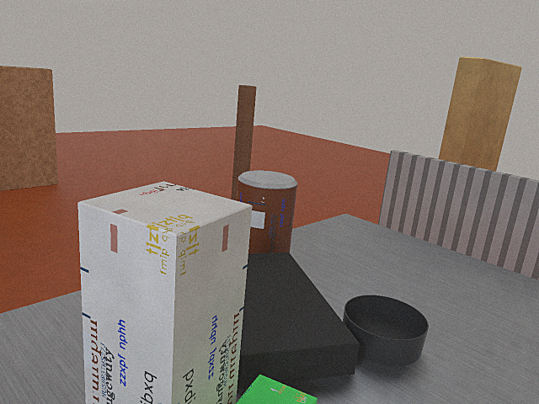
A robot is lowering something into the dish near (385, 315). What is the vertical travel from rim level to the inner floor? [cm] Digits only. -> 2.3
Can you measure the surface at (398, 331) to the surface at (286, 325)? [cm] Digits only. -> 12.7
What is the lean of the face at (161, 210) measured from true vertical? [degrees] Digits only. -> 90
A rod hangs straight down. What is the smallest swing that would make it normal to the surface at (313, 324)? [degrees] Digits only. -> 0
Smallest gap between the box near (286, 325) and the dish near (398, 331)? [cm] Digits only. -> 1.0
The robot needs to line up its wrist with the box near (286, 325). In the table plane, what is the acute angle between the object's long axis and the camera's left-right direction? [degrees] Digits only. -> 74
